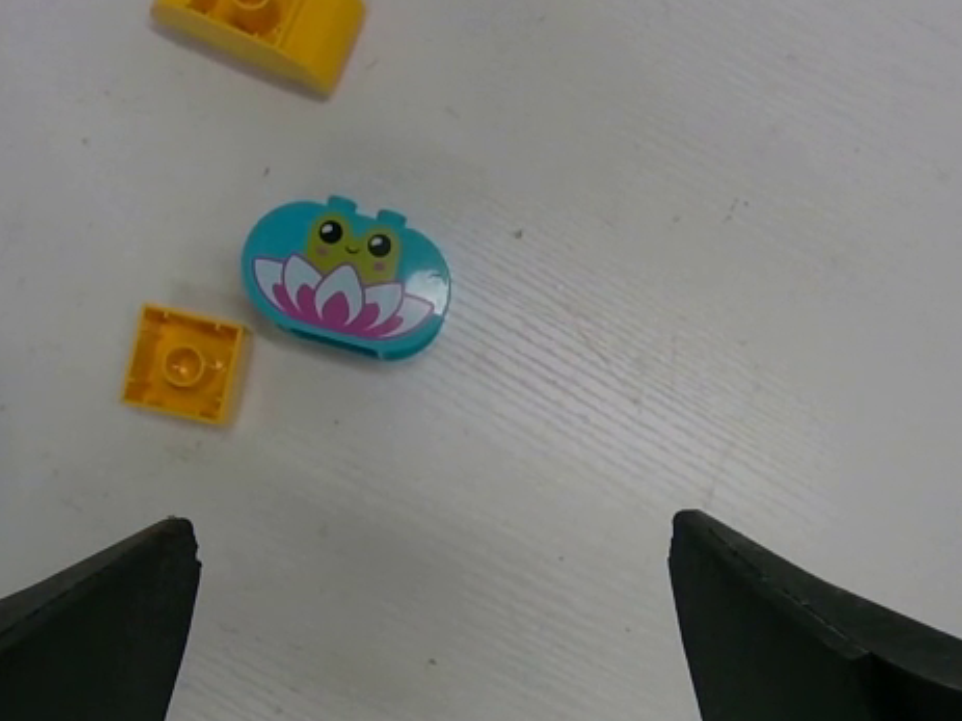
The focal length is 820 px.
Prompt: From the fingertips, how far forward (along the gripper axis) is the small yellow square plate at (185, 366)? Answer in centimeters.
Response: 10.1 cm

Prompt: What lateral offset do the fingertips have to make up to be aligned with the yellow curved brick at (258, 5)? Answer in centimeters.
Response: Left 5.7 cm

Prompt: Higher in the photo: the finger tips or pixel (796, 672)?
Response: The finger tips

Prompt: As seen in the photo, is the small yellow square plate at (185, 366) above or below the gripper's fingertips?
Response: Above

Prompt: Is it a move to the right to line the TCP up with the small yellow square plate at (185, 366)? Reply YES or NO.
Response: NO

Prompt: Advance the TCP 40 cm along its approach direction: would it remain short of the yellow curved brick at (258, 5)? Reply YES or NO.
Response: NO

